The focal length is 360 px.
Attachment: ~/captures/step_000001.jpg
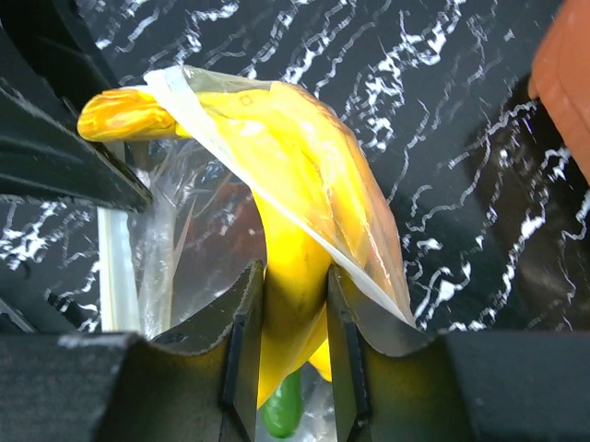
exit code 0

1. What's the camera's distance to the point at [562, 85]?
Roughly 13.3 in
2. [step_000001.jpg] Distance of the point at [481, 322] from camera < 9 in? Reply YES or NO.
NO
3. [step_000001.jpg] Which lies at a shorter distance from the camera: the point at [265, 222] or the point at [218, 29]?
The point at [265, 222]
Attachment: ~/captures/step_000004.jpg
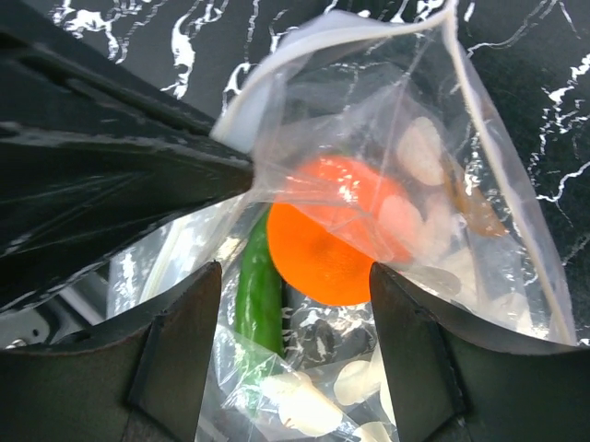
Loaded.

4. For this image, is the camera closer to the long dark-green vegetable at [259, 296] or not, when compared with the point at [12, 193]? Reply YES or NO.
NO
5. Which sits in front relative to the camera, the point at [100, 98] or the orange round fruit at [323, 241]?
The point at [100, 98]
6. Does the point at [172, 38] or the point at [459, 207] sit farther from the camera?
The point at [172, 38]
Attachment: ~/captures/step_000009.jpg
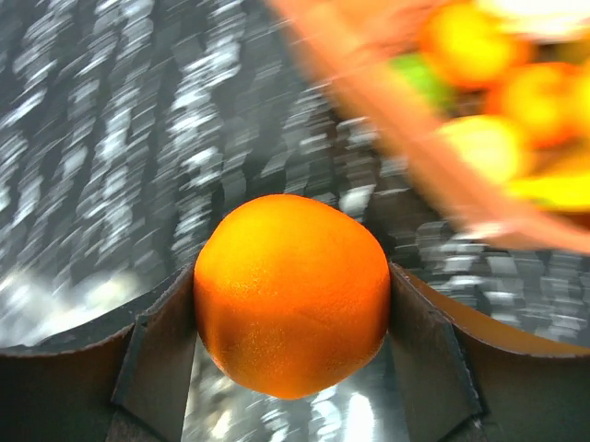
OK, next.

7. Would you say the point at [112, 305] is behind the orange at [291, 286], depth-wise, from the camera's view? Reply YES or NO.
YES
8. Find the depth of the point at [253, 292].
Roughly 4.2 in
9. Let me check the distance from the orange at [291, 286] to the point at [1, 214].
Roughly 21.4 in
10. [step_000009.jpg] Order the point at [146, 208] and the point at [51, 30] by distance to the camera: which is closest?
The point at [146, 208]
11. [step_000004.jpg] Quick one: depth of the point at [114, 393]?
Roughly 2.5 in
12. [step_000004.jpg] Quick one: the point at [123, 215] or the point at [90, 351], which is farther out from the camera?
The point at [123, 215]
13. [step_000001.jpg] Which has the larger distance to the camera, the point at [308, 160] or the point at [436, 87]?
The point at [436, 87]
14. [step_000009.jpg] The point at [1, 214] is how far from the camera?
Roughly 18.8 in
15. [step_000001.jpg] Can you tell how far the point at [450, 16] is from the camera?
Roughly 17.9 in
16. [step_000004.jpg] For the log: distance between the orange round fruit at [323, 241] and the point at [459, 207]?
Roughly 3.8 in
